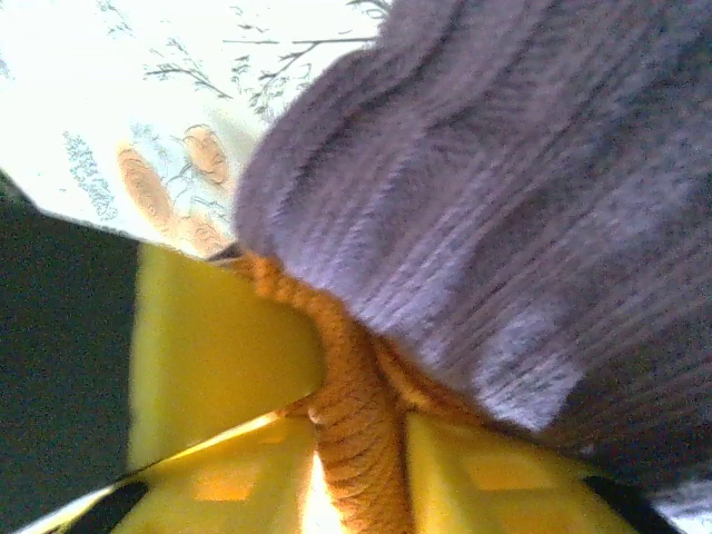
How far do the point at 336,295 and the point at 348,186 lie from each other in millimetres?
23

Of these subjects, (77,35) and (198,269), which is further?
(77,35)

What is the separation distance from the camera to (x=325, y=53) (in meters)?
0.071

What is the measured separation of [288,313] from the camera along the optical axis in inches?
3.33

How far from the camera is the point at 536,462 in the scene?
68 millimetres

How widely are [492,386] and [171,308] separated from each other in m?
0.053

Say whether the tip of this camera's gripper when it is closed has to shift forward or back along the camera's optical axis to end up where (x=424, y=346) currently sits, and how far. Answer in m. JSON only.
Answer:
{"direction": "back", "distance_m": 0.018}

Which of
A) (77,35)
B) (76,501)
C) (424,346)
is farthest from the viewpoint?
(77,35)

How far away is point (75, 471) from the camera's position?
5.4 cm

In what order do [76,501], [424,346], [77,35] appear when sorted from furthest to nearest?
[77,35]
[424,346]
[76,501]

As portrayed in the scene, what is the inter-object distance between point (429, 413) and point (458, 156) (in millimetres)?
51

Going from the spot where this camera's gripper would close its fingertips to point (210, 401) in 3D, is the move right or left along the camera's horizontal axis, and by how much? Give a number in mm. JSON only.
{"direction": "left", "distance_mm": 24}

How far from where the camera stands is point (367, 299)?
7.8 cm

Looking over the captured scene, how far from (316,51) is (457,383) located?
0.201 feet

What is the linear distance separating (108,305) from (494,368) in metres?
0.059

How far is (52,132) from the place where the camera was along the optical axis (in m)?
0.201

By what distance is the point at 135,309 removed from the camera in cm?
6.3

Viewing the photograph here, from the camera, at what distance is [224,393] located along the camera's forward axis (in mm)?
69

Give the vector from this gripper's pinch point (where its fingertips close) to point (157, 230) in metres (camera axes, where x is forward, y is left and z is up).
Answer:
(0.076, 0.080, 0.050)

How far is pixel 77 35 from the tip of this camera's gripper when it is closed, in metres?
0.142

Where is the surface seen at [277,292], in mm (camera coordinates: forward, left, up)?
(85, 16, -5)

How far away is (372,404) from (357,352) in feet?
0.036

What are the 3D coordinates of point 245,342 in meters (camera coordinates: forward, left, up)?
(0.075, 0.020, -0.013)

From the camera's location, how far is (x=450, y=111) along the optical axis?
60 mm

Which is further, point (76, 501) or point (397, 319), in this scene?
point (397, 319)

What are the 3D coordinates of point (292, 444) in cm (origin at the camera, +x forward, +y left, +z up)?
(7.5, 1.2, -3.1)
